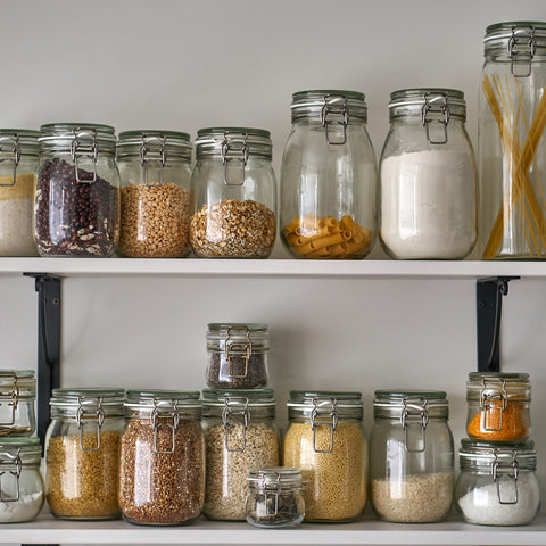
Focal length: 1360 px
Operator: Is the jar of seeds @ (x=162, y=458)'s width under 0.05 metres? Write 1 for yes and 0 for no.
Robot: 0
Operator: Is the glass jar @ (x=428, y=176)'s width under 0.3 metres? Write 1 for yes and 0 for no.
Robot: 1
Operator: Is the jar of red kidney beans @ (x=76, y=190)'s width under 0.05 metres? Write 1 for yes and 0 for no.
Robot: 0
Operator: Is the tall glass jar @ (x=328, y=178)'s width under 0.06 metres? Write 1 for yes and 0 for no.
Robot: 0
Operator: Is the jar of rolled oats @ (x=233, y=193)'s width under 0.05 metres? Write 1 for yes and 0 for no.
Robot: 0
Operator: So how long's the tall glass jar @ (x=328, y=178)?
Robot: ~0.23 metres
